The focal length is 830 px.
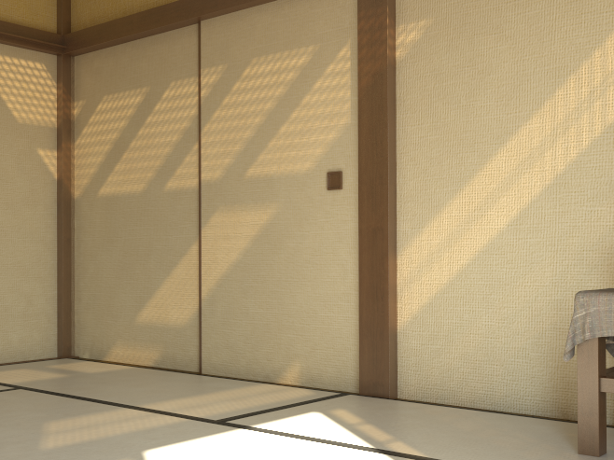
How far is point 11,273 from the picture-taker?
577 cm

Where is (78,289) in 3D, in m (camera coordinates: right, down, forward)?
(-1.68, 0.44, 6.06)

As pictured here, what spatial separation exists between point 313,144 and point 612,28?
1690 mm

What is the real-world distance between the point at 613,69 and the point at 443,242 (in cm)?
111

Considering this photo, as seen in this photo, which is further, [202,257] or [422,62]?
[202,257]

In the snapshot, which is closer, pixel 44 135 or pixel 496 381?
pixel 496 381

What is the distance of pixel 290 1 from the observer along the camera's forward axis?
4795 mm

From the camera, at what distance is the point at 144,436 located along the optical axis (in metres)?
3.31

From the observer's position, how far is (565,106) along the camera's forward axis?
3747 mm

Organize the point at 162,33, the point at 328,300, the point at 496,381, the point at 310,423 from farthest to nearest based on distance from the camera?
the point at 162,33
the point at 328,300
the point at 496,381
the point at 310,423

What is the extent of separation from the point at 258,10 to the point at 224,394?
2.26m

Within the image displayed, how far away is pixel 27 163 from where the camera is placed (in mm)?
5894

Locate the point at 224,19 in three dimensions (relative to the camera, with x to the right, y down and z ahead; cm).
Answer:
(-51, -130, 513)

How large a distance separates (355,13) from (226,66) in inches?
38.7

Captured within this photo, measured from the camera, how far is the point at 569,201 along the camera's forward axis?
147 inches

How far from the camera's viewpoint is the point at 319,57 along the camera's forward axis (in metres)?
4.65

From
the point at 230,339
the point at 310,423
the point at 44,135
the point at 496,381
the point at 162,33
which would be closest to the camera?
the point at 310,423

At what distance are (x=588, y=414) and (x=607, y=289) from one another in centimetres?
49

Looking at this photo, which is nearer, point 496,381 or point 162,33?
point 496,381

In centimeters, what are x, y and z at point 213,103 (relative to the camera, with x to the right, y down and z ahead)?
(-59, -79, 518)

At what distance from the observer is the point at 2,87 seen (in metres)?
5.76

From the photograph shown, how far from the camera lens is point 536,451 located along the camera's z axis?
305 centimetres

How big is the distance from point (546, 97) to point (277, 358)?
6.87ft
